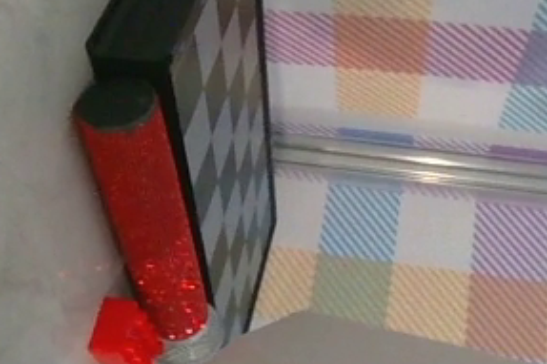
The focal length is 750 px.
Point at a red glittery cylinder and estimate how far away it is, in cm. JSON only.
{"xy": [119, 117], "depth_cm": 34.4}
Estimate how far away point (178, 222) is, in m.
0.410
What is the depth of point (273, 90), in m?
0.822
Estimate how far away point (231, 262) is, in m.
0.555
